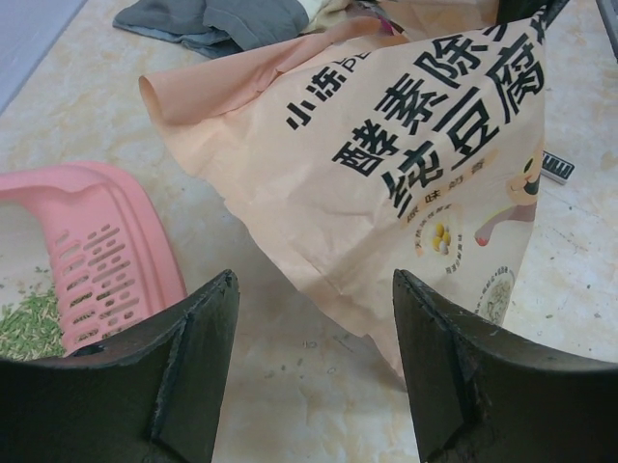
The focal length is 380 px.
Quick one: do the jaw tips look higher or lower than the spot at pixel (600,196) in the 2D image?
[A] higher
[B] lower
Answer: B
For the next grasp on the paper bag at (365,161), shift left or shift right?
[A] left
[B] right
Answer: B
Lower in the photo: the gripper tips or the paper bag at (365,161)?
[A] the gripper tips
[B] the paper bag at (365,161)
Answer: A
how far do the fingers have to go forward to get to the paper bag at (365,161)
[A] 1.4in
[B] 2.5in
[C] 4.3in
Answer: A
